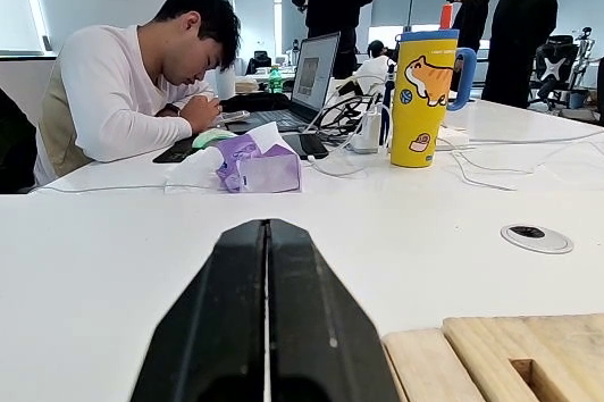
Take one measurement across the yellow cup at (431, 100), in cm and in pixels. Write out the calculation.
True size ≈ 20.7 cm
Edge pixels: (423, 166), (440, 31)
Size in the image = √((440 − 423)² + (166 − 31)²) = 136 px
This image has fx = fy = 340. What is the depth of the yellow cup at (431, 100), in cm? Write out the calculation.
Distance from the camera = focal length × true size ÷ size in the image = 340 × 20.7 ÷ 136 = 51.8 cm
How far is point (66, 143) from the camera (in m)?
0.89
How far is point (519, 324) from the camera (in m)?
0.20
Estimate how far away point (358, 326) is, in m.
0.06
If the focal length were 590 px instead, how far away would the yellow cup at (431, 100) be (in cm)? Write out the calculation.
Distance from the camera = focal length × true size ÷ size in the image = 590 × 20.7 ÷ 136 = 89.8 cm
